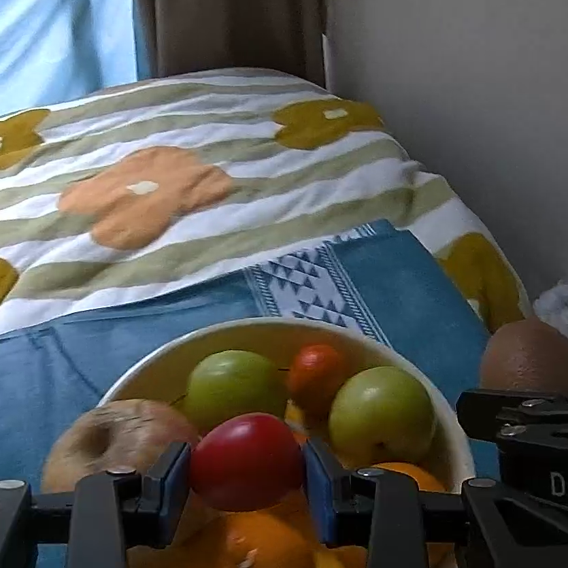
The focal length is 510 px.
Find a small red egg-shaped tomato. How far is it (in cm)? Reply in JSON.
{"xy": [247, 462], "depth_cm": 13.1}
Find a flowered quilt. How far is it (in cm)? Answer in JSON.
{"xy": [133, 192], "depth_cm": 79.0}
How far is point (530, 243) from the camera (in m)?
0.819
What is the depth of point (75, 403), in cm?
30.2
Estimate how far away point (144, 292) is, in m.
0.655
